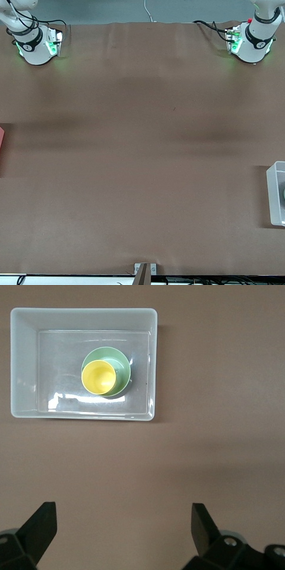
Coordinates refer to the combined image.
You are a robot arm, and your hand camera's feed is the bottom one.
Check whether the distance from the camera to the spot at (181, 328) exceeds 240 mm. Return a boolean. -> true
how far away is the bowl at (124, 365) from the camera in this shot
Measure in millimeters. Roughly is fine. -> roughly 578 mm
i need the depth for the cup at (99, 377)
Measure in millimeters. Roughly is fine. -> roughly 526 mm
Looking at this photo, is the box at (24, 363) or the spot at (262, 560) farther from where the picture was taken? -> the box at (24, 363)
